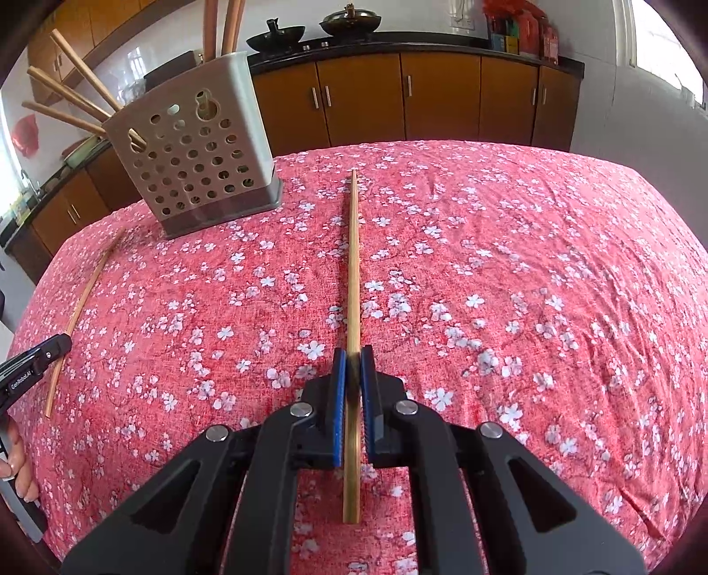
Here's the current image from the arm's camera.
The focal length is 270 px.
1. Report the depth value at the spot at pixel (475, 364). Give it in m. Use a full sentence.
The distance between the camera and the spot at pixel (475, 364) comes out to 0.121 m.
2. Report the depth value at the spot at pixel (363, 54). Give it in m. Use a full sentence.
The distance between the camera and the spot at pixel (363, 54) comes out to 0.876 m.
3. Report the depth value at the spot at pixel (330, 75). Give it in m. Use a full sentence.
The distance between the camera and the spot at pixel (330, 75) comes out to 0.946 m.
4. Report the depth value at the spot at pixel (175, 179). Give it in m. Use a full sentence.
The distance between the camera and the spot at pixel (175, 179) comes out to 0.188 m.
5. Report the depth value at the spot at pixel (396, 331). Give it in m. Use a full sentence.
The distance between the camera and the spot at pixel (396, 331) comes out to 0.140 m.
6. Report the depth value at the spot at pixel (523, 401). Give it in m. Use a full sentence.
The distance between the camera and the spot at pixel (523, 401) comes out to 0.104 m.
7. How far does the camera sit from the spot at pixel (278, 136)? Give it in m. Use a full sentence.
From where the picture was taken, the spot at pixel (278, 136) is about 1.149 m away.
